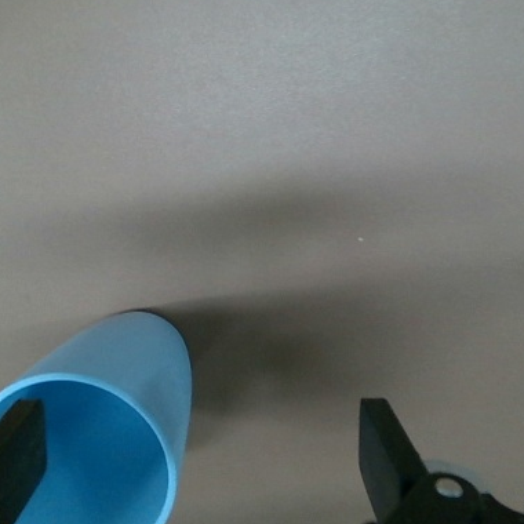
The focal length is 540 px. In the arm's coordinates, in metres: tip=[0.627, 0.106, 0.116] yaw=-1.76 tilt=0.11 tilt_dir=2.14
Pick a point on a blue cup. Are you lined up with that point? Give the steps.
Blue cup: pixel (124, 390)
Spot straight below the gripper: (237, 285)
Error right in the image ≈ -0.032 m
Error up in the image ≈ -0.006 m
Image right, in the arm's axes = (cos(yaw), sin(yaw)) = (cos(-1.76), sin(-1.76)) = (-0.188, -0.982)
Image up, in the arm's axes = (-sin(yaw), cos(yaw)) = (0.982, -0.188)
Move = error right × image right + error up × image up = -0.032 × (-0.188, -0.982) + (-0.006) × (0.982, -0.188) = (0.000, 0.033) m
Target = tip + move = (0.627, 0.106) + (0.000, 0.033) = (0.627, 0.139) m
Distance to move = √(0.000² + 0.033²) = 0.033 m
Lined up (within 0.02 m)? 0.033 ≥ 0.02, so no
